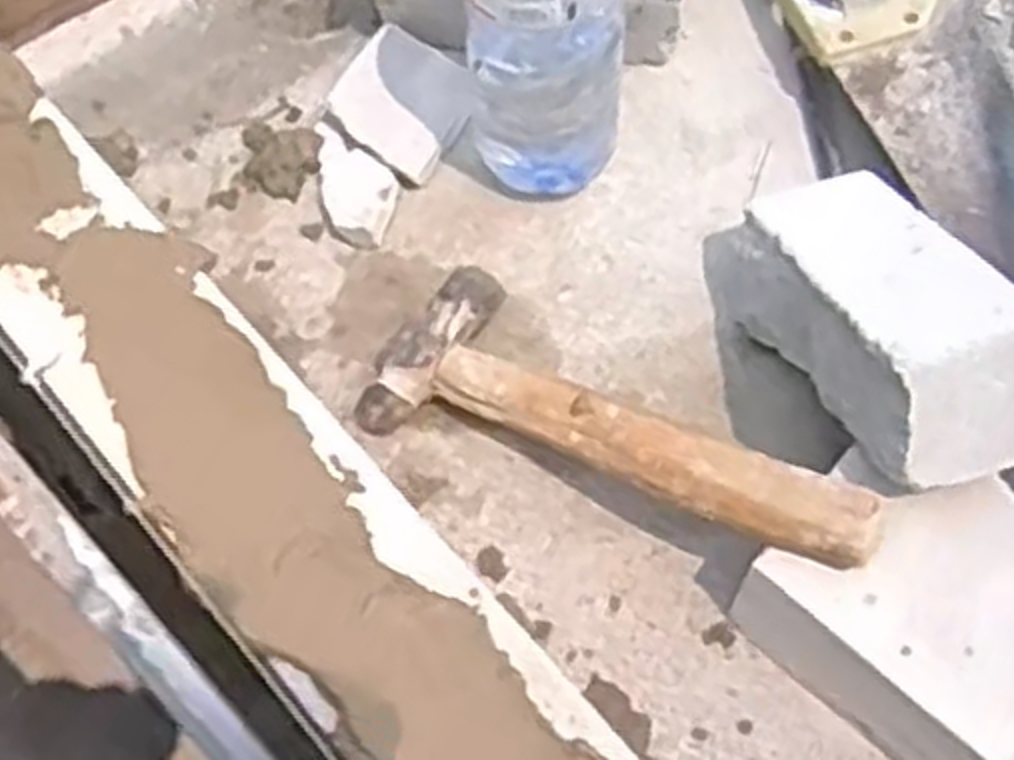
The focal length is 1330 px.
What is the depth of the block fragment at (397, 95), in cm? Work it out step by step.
Opposite edges: (347, 64), (455, 142)
Real span across the line of sight ≈ 8.4 cm
Span in the image = √((455 - 347)² + (142 - 64)²) = 133 px
Distance = focal length · real span / span in the image = 1330 · 8.4 / 133 = 84.0 cm
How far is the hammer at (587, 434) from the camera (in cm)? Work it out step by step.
Opposite edges: (374, 365), (885, 512)
Real span across the line of sight ≈ 27.3 cm
Span in the image = √((885 - 374)² + (512 - 365)²) = 532 px
Distance = focal length · real span / span in the image = 1330 · 27.3 / 532 = 68.2 cm
